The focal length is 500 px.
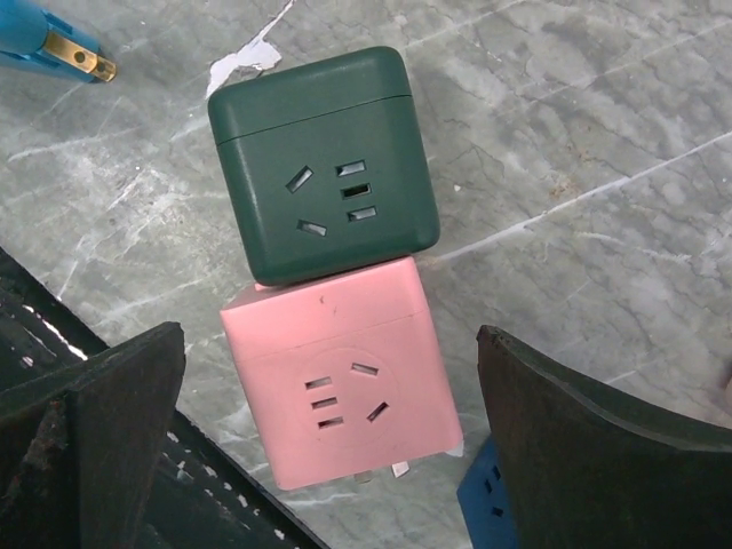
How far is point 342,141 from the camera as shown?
0.134m

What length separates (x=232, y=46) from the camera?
0.599ft

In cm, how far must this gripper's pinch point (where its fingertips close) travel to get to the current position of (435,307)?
6.6

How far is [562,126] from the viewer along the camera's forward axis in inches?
7.45

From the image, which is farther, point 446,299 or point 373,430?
point 446,299

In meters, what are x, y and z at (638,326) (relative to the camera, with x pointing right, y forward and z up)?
(0.110, 0.204, -0.021)

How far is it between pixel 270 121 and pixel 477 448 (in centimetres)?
15.8

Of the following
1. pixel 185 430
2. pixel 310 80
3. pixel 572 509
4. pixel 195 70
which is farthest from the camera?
pixel 185 430

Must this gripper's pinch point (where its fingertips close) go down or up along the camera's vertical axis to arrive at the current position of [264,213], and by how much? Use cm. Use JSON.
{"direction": "up", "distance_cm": 3.5}

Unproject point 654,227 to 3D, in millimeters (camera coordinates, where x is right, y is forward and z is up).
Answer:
(113, 197, 19)

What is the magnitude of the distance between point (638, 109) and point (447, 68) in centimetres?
7.4

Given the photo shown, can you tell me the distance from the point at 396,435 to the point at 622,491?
0.272 ft

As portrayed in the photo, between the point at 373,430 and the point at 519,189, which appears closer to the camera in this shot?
the point at 373,430

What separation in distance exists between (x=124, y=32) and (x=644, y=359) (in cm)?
24.2

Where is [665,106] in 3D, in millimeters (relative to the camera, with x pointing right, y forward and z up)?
(112, 188, 63)

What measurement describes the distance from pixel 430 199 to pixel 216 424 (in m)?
0.137

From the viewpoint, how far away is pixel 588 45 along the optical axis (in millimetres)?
184

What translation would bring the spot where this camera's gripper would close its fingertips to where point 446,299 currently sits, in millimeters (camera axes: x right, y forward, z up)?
(44, 52, 8)

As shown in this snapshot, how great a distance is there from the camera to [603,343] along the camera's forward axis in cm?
20.5

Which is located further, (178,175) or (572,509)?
(178,175)

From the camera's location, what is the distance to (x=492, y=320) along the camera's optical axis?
20.3cm

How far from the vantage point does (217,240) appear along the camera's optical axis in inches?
7.70

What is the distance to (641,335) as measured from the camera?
0.205m

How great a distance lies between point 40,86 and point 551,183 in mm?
200

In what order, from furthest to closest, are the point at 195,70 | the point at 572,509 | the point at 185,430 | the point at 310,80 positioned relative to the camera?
the point at 185,430 → the point at 195,70 → the point at 310,80 → the point at 572,509

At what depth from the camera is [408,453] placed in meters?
0.147

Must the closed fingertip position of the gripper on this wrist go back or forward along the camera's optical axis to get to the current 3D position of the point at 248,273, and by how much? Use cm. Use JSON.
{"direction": "forward", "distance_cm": 4.9}
